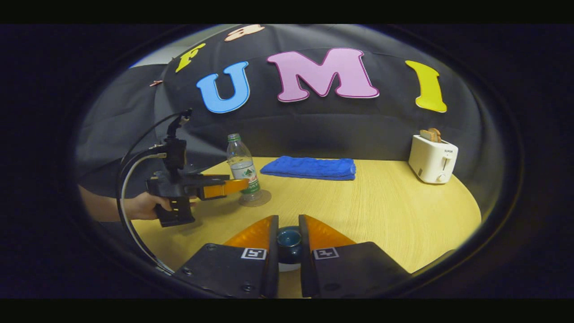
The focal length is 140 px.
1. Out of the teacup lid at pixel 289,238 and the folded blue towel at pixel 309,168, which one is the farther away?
My answer is the folded blue towel.
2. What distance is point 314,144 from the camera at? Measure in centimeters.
It's roughly 57.2 centimeters from the lens.
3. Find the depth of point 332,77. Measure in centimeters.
Roughly 33.8 centimeters from the viewpoint.
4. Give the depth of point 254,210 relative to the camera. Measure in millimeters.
It's roughly 341 millimeters from the lens.
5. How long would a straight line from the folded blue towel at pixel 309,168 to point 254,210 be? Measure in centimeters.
Roughly 27.3 centimeters in a straight line.
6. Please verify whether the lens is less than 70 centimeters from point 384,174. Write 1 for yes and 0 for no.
1
